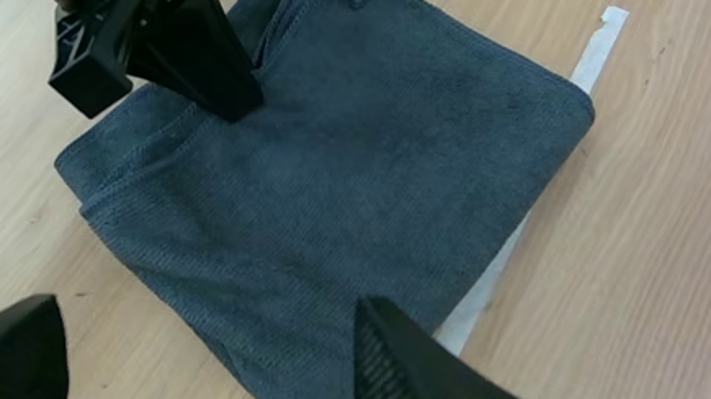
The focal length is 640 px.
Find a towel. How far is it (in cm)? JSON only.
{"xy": [407, 147], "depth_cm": 30.8}
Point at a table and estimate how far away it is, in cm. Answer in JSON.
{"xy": [669, 246], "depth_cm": 30.0}
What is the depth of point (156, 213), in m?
0.301
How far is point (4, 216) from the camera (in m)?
0.325
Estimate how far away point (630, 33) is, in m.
0.349
